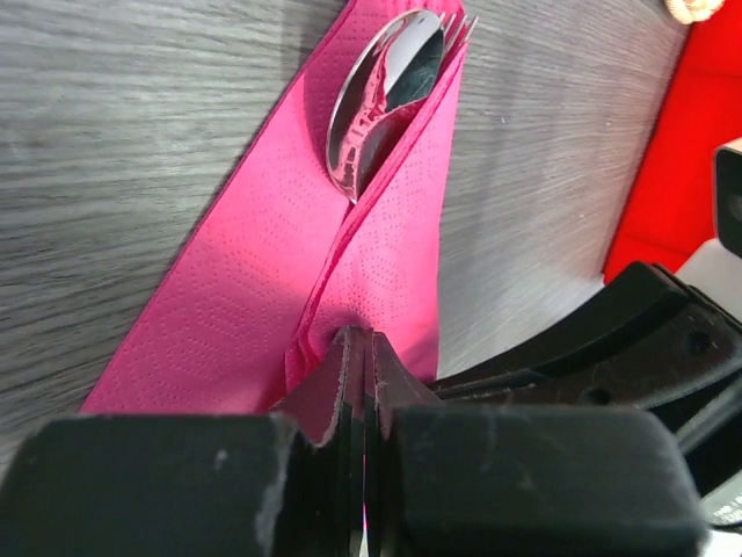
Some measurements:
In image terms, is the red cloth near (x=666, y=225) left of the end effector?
No.

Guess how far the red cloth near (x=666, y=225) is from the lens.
The camera is 0.409 m from the red cloth near (x=666, y=225).

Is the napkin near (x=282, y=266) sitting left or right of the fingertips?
Pretty sure it's left.

